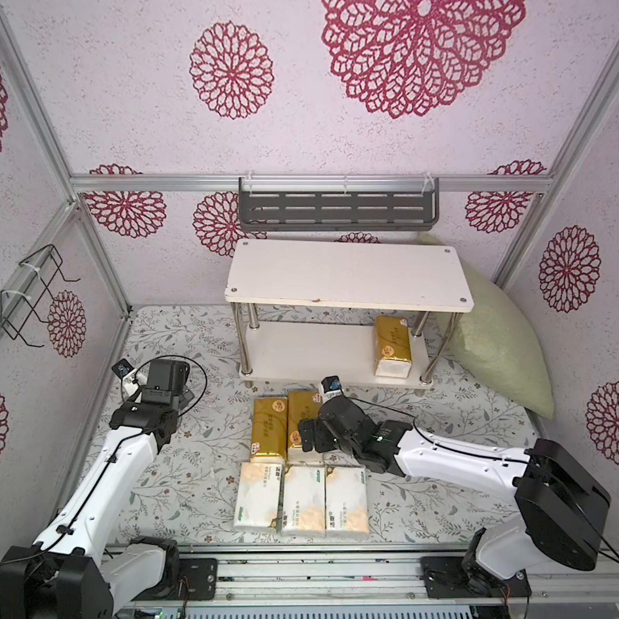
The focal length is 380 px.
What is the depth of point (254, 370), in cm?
100.5
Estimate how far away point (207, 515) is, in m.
0.838
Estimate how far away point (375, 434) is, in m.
0.648
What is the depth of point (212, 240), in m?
1.102
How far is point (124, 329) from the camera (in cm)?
123.4
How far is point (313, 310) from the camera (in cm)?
123.4
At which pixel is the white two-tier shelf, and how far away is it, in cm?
(430, 276), 81.3 cm
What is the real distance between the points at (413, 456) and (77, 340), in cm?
89.3
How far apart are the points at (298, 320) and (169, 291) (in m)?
0.427
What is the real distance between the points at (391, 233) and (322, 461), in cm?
66.3
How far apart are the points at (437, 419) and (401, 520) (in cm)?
28.3
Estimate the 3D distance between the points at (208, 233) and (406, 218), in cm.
53.9
